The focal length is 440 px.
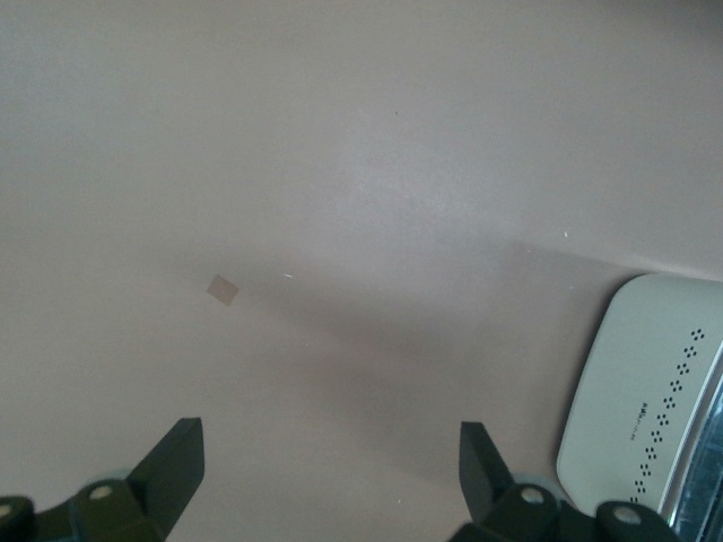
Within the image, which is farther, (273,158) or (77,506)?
(273,158)

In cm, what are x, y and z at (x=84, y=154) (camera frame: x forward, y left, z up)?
(46.3, 29.9, 12.7)

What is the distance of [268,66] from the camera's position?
1.472 feet

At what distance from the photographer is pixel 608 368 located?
1.328 feet

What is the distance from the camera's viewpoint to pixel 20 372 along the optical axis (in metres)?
0.489

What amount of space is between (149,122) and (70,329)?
24.4 centimetres

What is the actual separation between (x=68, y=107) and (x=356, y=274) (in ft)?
1.162

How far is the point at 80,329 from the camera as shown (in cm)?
48.1

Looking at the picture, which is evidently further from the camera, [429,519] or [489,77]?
[429,519]

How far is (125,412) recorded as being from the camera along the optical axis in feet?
1.601

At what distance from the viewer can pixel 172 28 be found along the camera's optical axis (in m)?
0.450

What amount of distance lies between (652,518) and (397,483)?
1.401 ft

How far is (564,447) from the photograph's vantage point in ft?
1.460

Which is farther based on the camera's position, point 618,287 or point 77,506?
point 618,287

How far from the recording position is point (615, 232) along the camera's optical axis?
44.6cm

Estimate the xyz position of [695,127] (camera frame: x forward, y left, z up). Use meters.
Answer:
(0.434, -0.331, 0.146)

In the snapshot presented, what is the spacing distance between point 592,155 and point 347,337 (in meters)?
0.314
